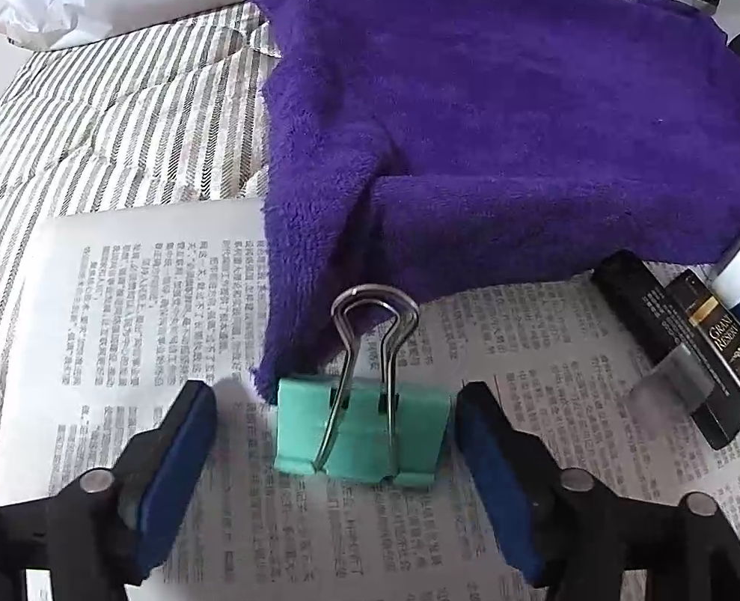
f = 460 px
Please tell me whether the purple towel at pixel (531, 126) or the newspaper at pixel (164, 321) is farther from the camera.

purple towel

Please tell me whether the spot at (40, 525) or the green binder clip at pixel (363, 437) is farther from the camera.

green binder clip at pixel (363, 437)

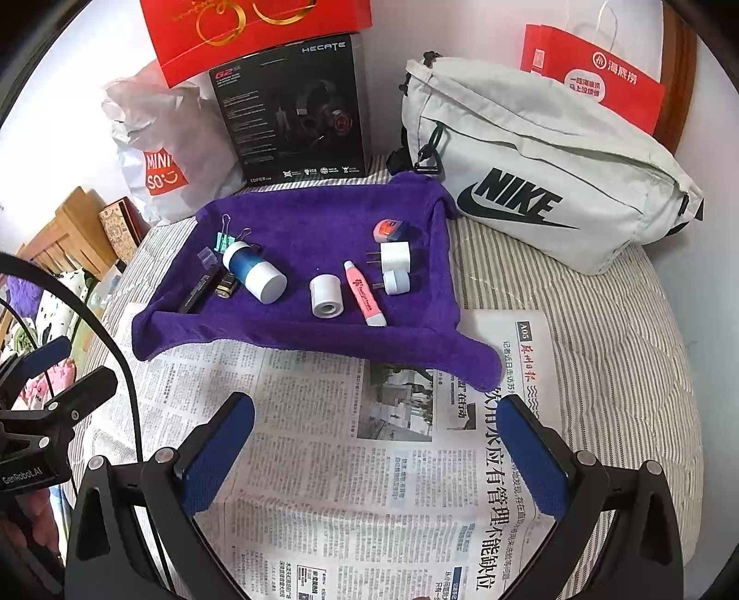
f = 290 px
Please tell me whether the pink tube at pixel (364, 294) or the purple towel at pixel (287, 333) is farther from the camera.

pink tube

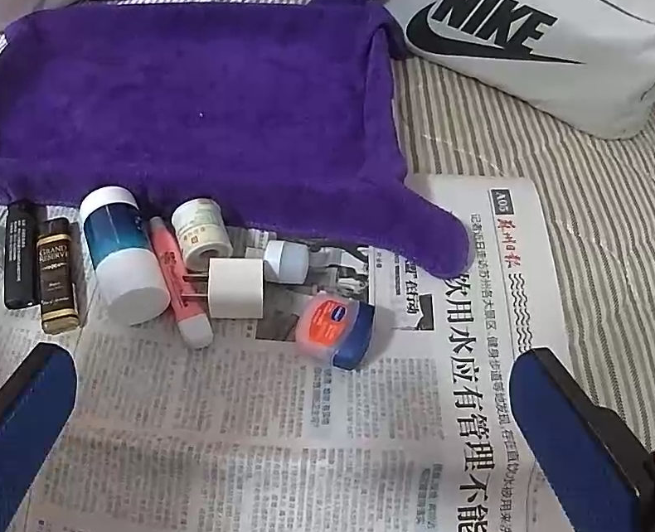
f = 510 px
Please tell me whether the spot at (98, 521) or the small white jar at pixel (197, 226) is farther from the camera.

small white jar at pixel (197, 226)

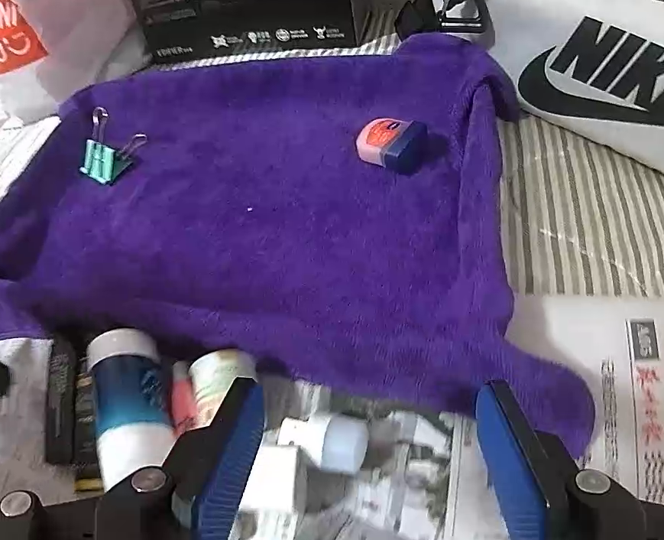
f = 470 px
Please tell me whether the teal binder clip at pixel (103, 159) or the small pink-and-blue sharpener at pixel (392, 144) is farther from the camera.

teal binder clip

